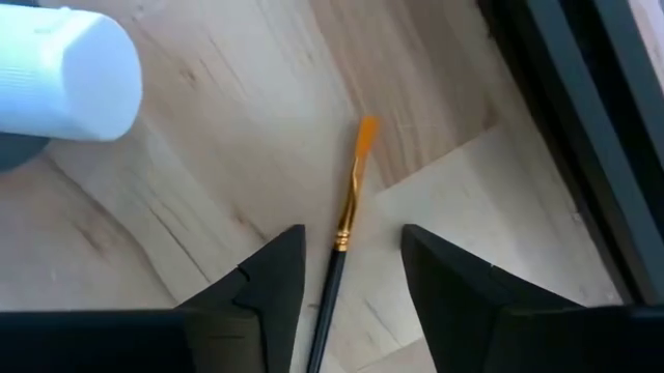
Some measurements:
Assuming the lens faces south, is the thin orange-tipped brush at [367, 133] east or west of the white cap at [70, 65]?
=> west
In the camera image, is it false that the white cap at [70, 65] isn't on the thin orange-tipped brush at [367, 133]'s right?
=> no
